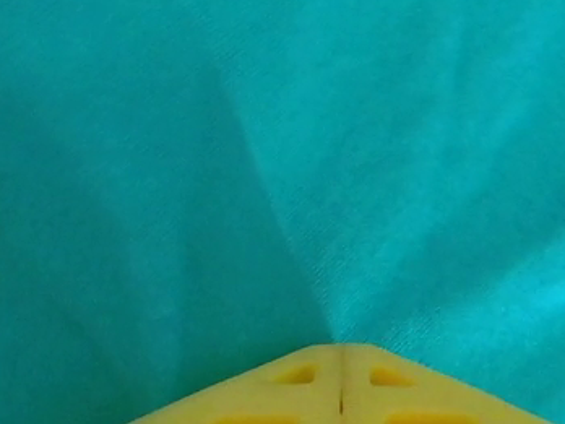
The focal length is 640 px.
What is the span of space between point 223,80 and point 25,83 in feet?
0.083

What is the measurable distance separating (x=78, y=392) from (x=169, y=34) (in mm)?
48

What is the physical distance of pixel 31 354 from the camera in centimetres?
8.5

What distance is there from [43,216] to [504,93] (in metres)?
0.071

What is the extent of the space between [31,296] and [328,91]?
48mm

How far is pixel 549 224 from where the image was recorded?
0.099 meters

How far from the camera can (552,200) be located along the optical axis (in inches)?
3.92

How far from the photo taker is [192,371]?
0.293 ft

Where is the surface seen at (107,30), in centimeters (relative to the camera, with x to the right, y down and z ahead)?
(-2.3, -2.4, 8.4)

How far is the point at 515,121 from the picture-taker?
0.100 metres

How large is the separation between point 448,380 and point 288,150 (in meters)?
0.037

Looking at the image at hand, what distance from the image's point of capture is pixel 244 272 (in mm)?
90

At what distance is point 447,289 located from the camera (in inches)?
3.76

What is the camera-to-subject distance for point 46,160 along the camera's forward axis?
0.274 ft

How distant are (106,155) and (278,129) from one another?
0.023 m

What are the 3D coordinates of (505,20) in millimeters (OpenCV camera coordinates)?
(36, -31, 99)

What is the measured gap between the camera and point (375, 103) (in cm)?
9.4

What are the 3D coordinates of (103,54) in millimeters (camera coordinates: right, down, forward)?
(-24, -21, 84)
